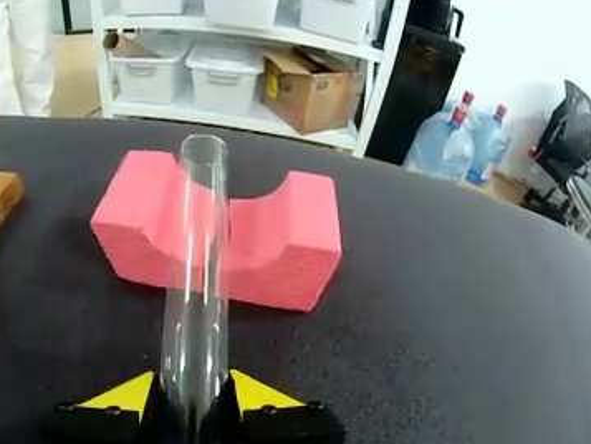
Operator: Let me know whether point (353, 53) is farther from the camera than 2000 millimeters. Return a boolean.
Robot: false
Operator: Checking: how far is the pink foam block at (277, 241) from my camera right now in mm? No need to be exact.
Robot: 122 millimeters
Operator: What's the spatial distance between the pink foam block at (277, 241) and point (219, 313) in mm? No need to be exact.
Robot: 33 millimeters
Operator: Along the viewing direction, how far away is point (422, 277) in mm? No need to be exact.
Robot: 178 millimeters
Operator: Guess how far point (219, 313) is from the lens. Give it in mm. No need to be exact.
Robot: 103 millimeters
Operator: Which one's nearer, point (315, 242) or point (134, 12)?
Robot: point (315, 242)
